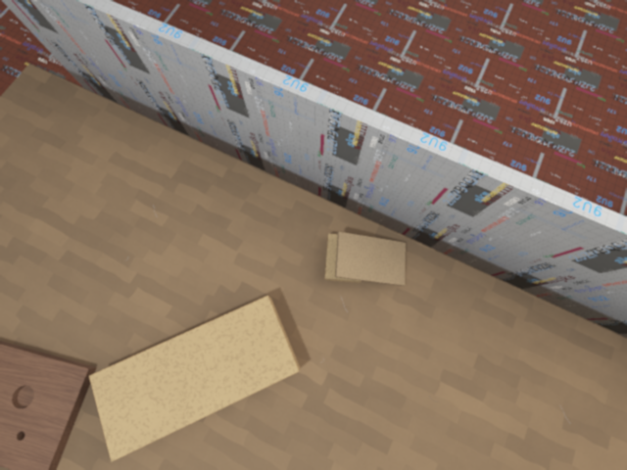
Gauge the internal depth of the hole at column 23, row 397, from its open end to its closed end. 9 millimetres
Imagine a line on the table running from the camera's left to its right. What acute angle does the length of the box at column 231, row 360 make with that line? 24°
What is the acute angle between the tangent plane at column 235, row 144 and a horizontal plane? 90°
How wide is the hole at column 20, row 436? 11 millimetres
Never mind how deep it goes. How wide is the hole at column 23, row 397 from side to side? 29 millimetres
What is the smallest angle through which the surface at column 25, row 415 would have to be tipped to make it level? 0°
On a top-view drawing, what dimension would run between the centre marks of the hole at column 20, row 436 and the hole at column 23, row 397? 47 millimetres
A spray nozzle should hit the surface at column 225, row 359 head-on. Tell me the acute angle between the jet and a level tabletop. 90°
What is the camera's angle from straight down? 16°
